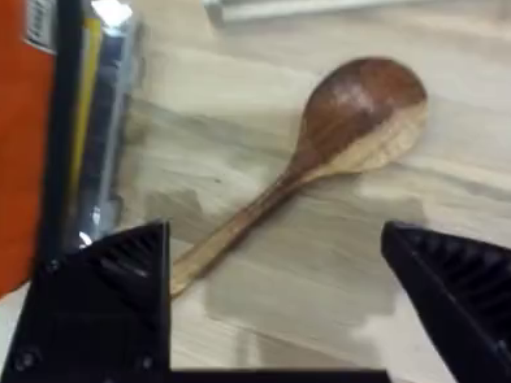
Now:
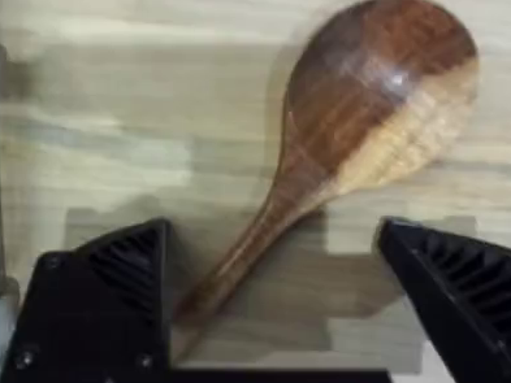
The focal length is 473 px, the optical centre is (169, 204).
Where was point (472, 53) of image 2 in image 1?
[424, 97]
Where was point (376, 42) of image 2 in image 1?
[366, 84]
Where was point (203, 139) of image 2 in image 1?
[252, 130]
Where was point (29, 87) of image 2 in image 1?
[154, 85]
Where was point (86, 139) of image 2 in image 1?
[181, 120]
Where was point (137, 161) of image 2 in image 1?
[209, 137]
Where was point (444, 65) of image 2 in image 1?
[406, 103]
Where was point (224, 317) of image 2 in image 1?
[246, 242]
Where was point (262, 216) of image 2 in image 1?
[278, 181]
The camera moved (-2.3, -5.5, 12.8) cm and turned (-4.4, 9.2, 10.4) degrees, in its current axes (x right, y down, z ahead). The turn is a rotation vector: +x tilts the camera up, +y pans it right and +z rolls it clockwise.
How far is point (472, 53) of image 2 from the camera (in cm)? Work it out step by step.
Match in image 1: (424, 97)
Lens distortion: small
Corrected for the turn = (424, 97) rotated by (4.4, -9.2, -10.4) degrees = (313, 31)
Shift in x = 313 − 472 = -159 px
Pixels from centre = 313 − 169 = 144 px
Depth = (focal length × move right − pixels from centre × move ahead) / shift = (473 × (-2.3) − 144 × 12.8) / (-159) = (-1087.9 − 1843.2) / (-159) = -2931.1 / (-159) = 18.4 cm
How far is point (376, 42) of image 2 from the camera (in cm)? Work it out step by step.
Match in image 1: (366, 84)
Lens distortion: small
Corrected for the turn = (366, 84) rotated by (4.4, -9.2, -10.4) degrees = (259, 25)
Shift in x = 259 − 376 = -117 px
Pixels from centre = 259 − 169 = 90 px
Depth = (focal length × move right − pixels from centre × move ahead) / shift = (473 × (-2.3) − 90 × 12.8) / (-117) = (-1087.9 − 1152) / (-117) = -2239.9 / (-117) = 19.1 cm
